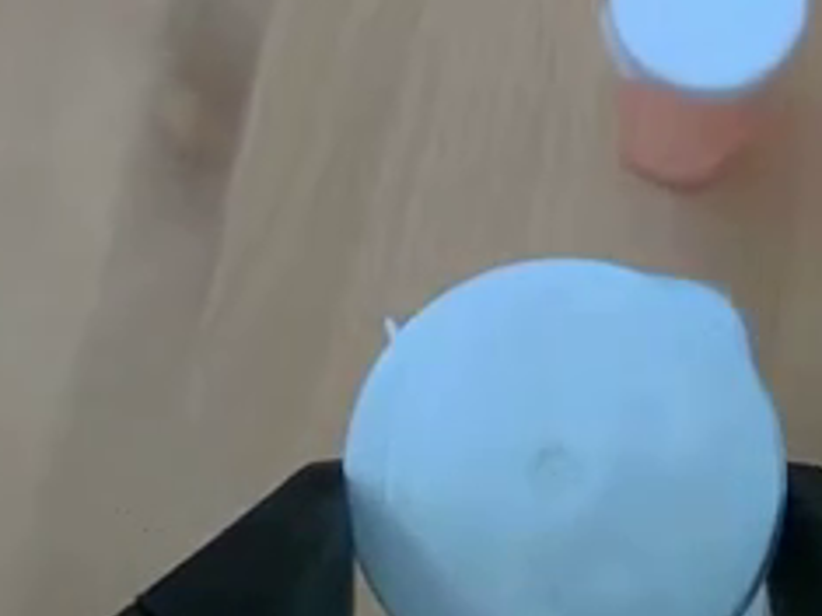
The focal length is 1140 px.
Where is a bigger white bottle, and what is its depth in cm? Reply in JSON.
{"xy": [564, 449], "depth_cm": 10.1}
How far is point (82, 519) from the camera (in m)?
0.263
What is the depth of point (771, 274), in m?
0.207
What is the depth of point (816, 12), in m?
0.213
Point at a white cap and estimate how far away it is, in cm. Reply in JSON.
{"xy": [704, 12], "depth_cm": 15.1}
